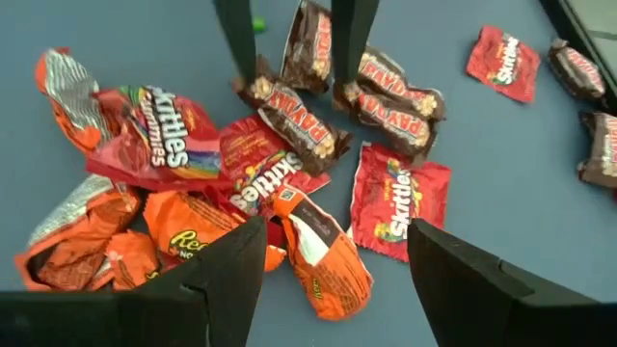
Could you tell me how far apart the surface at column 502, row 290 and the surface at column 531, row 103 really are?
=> Close to 0.329 m.
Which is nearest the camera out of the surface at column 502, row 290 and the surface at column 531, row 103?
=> The surface at column 502, row 290 is nearer the lens.
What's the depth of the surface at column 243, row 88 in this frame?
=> Looks like 0.209 m.
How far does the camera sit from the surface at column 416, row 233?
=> It's 0.097 m away.
